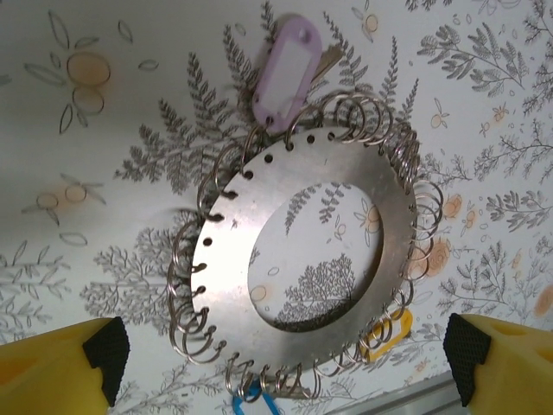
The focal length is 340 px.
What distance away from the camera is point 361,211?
0.19m

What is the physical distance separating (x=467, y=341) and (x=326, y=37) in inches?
5.19

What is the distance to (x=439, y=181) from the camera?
0.22 meters

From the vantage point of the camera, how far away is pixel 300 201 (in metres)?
0.17

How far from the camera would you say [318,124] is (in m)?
0.16

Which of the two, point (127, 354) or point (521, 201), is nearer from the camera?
point (127, 354)

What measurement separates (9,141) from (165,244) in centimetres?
6.4

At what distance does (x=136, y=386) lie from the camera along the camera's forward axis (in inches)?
6.11

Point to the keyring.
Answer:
[229, 251]

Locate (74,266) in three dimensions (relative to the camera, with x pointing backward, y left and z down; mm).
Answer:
(-128, 79, 23)

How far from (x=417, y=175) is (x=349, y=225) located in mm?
56

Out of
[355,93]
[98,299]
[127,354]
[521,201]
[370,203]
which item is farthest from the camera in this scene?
[521,201]

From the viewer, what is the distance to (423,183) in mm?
210

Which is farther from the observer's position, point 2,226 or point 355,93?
point 355,93

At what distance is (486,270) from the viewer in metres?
0.28

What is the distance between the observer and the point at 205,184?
144mm

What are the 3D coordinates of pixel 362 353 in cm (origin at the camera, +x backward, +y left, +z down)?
(-22.6, -5.6, 9.8)
